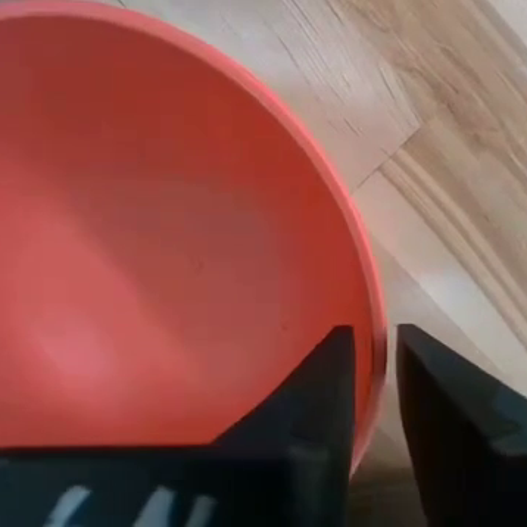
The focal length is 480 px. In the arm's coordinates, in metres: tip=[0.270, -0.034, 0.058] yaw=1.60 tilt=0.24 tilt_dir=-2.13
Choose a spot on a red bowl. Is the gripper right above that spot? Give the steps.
Red bowl: at (114, 264)
Where the gripper would land: (399, 275)
Offset right in the picture ~ -0.097 m
Offset up in the picture ~ 0.006 m
Picture right, in the arm's axes = (cos(yaw), sin(yaw)) = (cos(1.60), sin(1.60)) = (-0.029, 1.000)
Picture up, in the arm's axes = (-sin(yaw), cos(yaw)) = (-1.000, -0.029)
Move = offset right * picture right + offset up * picture up = -0.097 * (-0.029, 1.000) + 0.006 * (-1.000, -0.029) = (-0.003, -0.097) m
Goal = tip + move = (0.270, -0.034) + (-0.003, -0.097) = (0.267, -0.131) m
Distance to move = sqrt((-0.003)**2 + (-0.097)**2) = 0.097 m
Lined up (within 0.02 m)? 0.097 >= 0.02, so no
